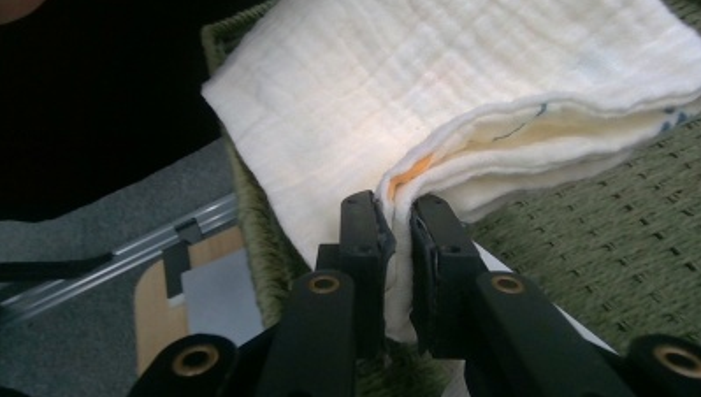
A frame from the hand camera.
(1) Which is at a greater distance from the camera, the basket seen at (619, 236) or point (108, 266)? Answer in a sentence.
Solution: Between the basket seen at (619, 236) and point (108, 266), the one lying at greater depth is point (108, 266).
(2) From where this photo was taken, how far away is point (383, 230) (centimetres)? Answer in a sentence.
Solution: Point (383, 230) has a depth from the camera of 8.7 cm.
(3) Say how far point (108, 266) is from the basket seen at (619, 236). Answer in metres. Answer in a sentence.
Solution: The actual distance between point (108, 266) and the basket seen at (619, 236) is close to 1.301 m.
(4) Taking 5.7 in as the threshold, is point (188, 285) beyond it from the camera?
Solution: yes
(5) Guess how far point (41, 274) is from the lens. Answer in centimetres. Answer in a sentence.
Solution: Seen from the camera, point (41, 274) lies at a depth of 108.7 cm.
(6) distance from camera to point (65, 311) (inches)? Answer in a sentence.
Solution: Point (65, 311) is at a depth of 43.3 in.
